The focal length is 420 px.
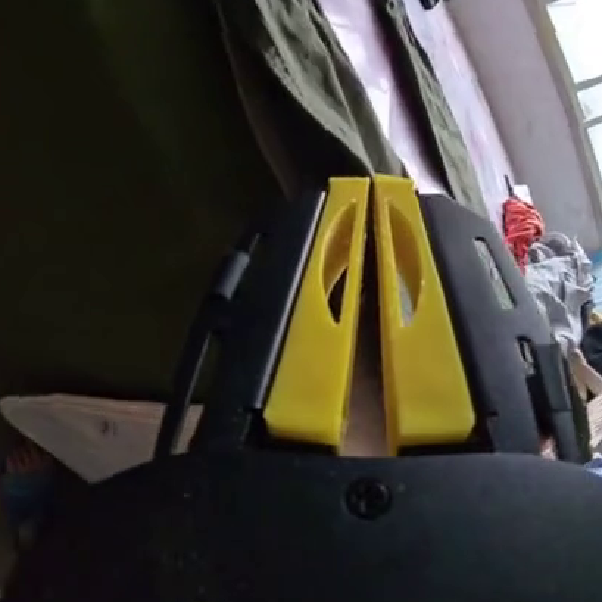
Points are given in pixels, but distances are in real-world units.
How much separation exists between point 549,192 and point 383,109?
2.345m

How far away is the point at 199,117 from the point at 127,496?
0.184 meters

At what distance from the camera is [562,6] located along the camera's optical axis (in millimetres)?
1700

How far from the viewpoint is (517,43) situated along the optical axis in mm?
1786

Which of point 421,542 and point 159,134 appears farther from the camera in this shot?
point 159,134

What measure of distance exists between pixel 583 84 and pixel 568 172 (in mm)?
587

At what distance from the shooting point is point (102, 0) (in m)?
0.149

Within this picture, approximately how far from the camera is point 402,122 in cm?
47.6

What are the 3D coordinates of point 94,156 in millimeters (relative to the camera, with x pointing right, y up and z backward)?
(-99, 62, -177)

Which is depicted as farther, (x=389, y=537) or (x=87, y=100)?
(x=87, y=100)

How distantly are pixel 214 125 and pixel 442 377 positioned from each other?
0.585ft

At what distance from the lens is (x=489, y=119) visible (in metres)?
1.717

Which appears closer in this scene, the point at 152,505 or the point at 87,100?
the point at 152,505

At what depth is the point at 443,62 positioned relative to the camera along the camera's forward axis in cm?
95.8

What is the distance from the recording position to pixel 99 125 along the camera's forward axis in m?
0.169

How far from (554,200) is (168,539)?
2.773 m

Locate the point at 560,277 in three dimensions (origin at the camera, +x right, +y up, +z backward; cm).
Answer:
(68.5, 3.0, -98.1)

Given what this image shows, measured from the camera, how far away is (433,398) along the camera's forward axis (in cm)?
7.1

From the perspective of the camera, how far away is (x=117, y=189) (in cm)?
18.6

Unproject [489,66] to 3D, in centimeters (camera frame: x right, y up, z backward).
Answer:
(107.2, 128.9, -193.2)

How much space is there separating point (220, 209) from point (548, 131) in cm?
250.3
